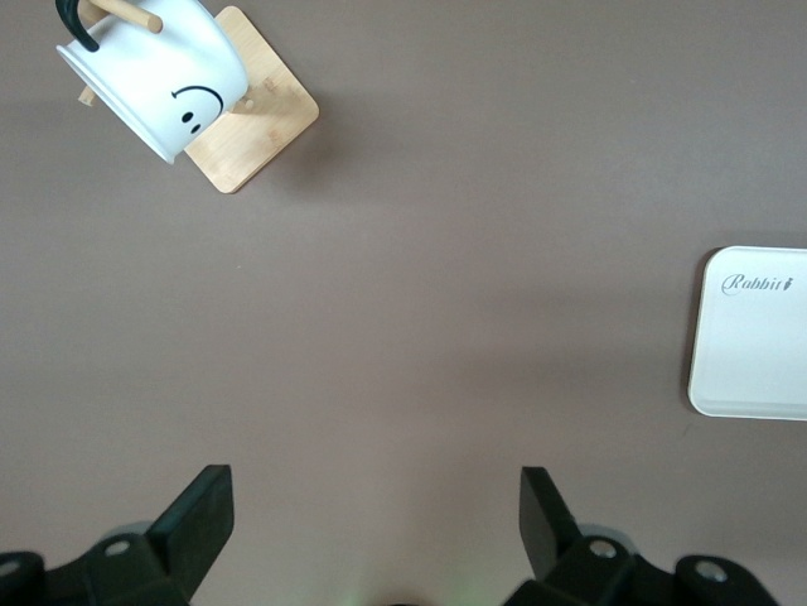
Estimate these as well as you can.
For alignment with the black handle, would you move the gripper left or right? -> left
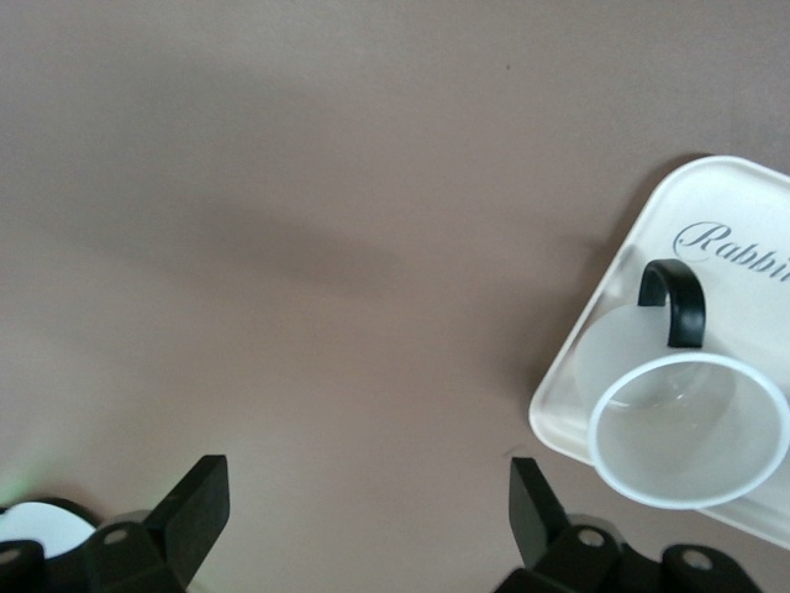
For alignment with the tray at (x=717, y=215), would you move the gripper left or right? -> right
